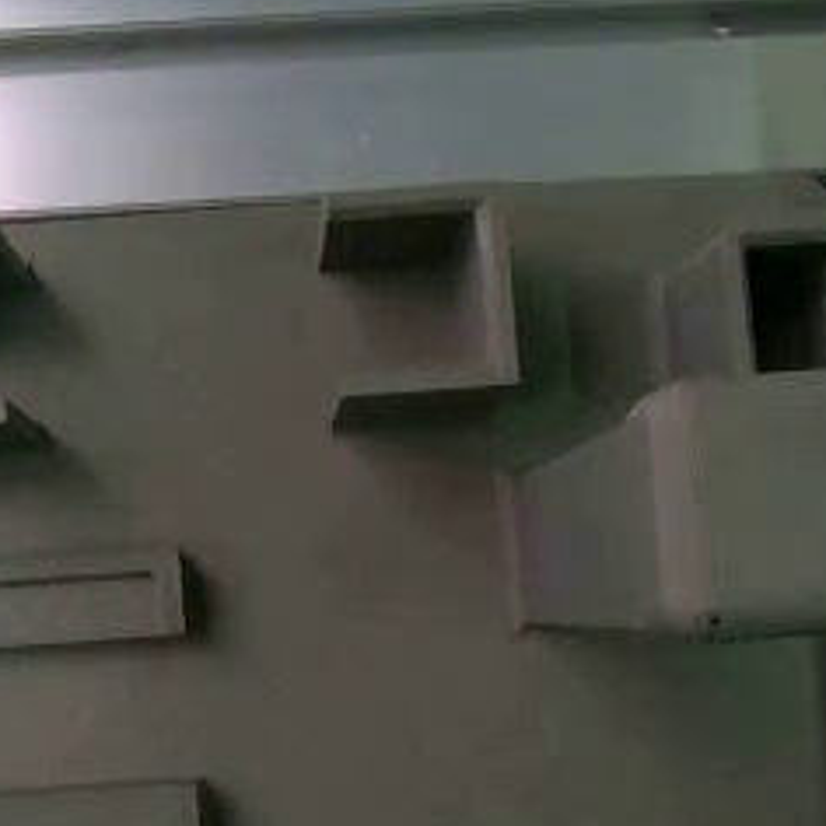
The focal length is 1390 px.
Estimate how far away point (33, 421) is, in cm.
28.0
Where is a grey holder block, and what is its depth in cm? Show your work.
Position in the image: (64, 600)
Edge pixels: (41, 554), (48, 645)
Size in pixels = √((48 - 41)² + (645 - 554)²) = 91 px
Actual size ≈ 1.8 cm
Depth = focal length × actual size / size in pixels = 1390 × 1.8 / 91 = 27.5 cm
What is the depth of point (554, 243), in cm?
29.2
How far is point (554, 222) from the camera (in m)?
0.29
